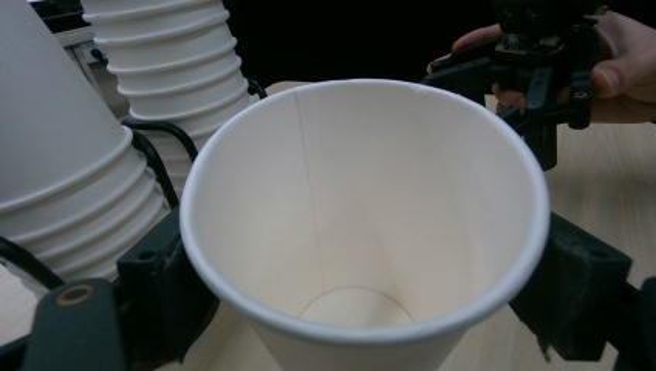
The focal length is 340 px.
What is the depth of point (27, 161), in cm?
14.4
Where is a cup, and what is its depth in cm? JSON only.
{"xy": [364, 224], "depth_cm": 12.9}
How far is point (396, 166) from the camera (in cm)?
10.5
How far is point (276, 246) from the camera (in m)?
0.11
